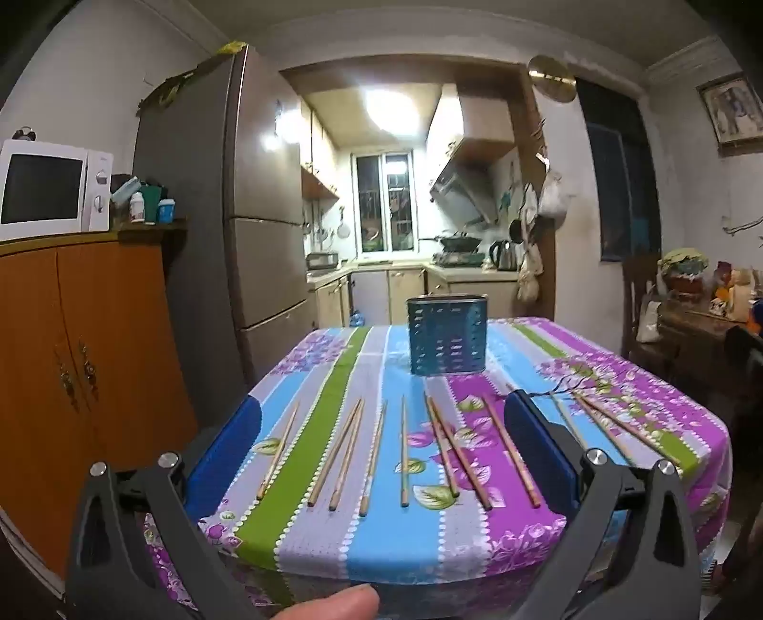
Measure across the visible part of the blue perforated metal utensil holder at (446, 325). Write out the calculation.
Real size ≈ 14.4 cm
Opposite edges: (409, 335), (486, 334)
Size in pixels = √((486 - 409)² + (335 - 334)²) = 77 px
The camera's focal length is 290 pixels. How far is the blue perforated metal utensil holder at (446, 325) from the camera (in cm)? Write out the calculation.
Depth = focal length · real size / size in pixels = 290 · 14.4 / 77 = 54.2 cm
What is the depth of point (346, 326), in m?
2.75
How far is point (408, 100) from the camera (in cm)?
209.4
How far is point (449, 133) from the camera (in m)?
1.86
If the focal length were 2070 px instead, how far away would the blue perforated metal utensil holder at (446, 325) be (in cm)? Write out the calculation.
Depth = focal length · real size / size in pixels = 2070 · 14.4 / 77 = 387.1 cm
